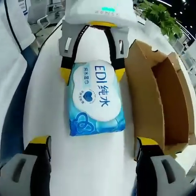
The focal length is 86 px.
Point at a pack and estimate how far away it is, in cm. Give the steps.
Position in the image: (94, 98)
Opposite edges: (68, 100), (120, 94)
Size in the image = √((120 − 68)² + (100 − 94)²) = 52 px
Actual size ≈ 8.0 cm
Distance from the camera = focal length × actual size ÷ size in the image = 86 × 8.0 ÷ 52 = 13.2 cm
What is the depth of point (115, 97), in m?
0.13
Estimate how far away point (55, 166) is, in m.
0.13
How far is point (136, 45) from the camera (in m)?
0.16
